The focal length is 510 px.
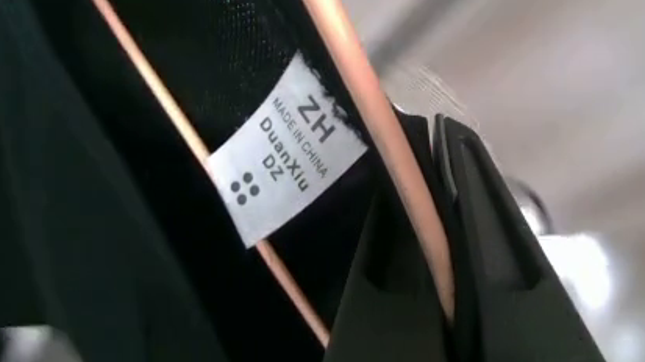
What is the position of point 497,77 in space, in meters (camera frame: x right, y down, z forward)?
(0.347, -0.208, 0.960)

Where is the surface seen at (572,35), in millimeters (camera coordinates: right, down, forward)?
(434, -255, 815)

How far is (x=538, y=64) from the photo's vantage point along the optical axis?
892 millimetres

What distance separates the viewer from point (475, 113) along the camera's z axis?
103.7 centimetres

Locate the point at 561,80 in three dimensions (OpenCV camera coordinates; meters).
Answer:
(0.446, -0.188, 0.884)

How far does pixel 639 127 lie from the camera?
85.5cm

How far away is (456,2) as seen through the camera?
0.909 m

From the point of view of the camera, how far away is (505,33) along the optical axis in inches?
35.02

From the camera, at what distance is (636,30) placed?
29.31 inches

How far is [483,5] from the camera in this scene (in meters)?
0.880

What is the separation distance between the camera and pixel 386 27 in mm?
1047

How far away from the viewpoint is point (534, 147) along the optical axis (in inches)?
40.30
